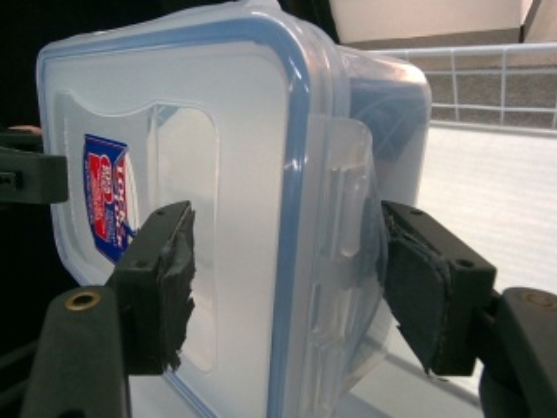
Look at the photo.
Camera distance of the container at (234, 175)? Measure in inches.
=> 3.7 in
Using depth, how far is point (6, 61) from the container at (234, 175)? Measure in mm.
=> 1203 mm
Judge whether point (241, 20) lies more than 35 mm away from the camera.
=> yep
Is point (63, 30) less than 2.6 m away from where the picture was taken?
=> yep
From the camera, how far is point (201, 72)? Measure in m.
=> 0.096 m
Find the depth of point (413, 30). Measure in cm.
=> 168.8 cm
